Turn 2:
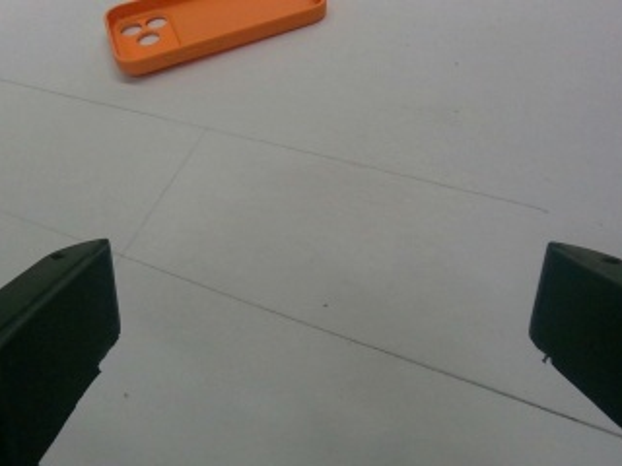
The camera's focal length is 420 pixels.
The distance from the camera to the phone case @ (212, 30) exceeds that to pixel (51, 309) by 236 millimeters.
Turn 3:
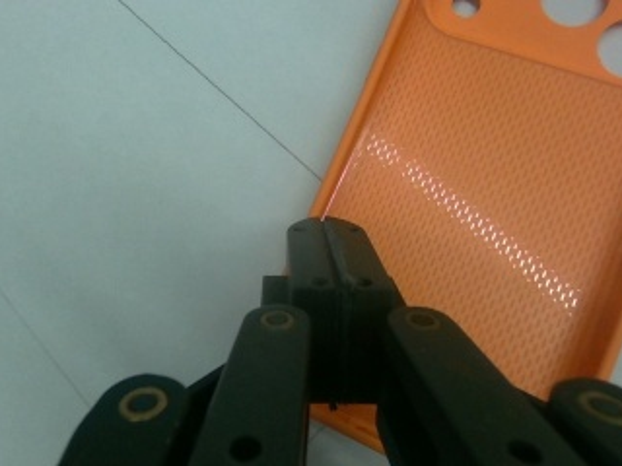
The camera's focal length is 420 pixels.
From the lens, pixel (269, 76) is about 126 millimeters away.
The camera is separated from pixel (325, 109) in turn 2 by 255 millimeters.
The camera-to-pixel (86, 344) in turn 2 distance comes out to 76 millimeters.
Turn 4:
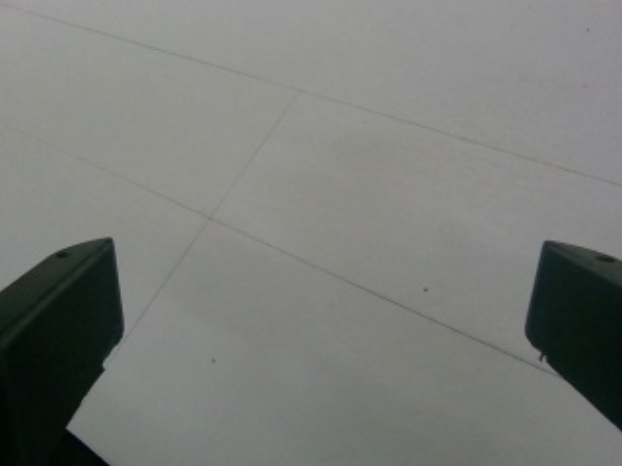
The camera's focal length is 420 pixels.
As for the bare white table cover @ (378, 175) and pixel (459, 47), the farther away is pixel (459, 47).
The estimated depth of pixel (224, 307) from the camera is 186 millimeters.
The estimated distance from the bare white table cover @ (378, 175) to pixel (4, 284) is 193 millimeters.
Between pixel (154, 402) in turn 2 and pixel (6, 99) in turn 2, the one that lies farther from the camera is pixel (6, 99) in turn 2.
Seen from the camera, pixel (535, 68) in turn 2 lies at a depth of 262 millimeters.
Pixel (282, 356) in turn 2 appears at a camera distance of 180 millimeters.
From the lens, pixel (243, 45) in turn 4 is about 264 millimeters away.
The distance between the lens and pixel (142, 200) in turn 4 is 216 millimeters.
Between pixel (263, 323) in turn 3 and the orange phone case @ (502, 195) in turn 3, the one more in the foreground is pixel (263, 323) in turn 3.
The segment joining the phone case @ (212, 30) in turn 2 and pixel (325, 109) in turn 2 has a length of 118 millimeters.
